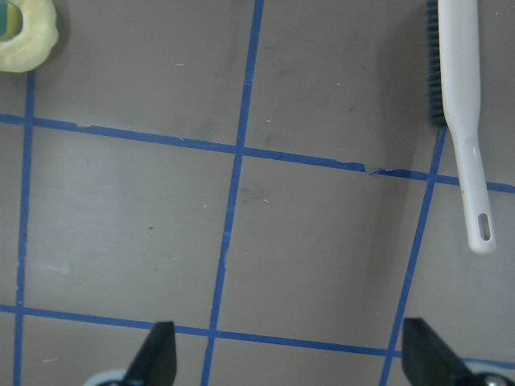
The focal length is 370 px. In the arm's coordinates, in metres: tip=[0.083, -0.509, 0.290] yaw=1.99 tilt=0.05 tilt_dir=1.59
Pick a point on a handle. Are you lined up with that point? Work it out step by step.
Handle: at (472, 184)
Where the gripper would land: (260, 211)
Gap right in the picture: about 0.218 m
Gap up in the picture: about 0.035 m
Picture right, in the arm's axes = (cos(yaw), sin(yaw)) = (cos(1.99), sin(1.99)) = (-0.407, 0.913)
Picture up, in the arm's axes = (-sin(yaw), cos(yaw)) = (-0.913, -0.407)
Move = gap right * picture right + gap up * picture up = 0.218 * (-0.407, 0.913) + 0.035 * (-0.913, -0.407) = (-0.121, 0.185) m
New position = tip + move = (0.083, -0.509) + (-0.121, 0.185) = (-0.038, -0.324) m
Length of the move = sqrt((-0.121)^2 + 0.185^2) = 0.221 m
Lined up (within 0.02 m)? 0.221 >= 0.02, so no
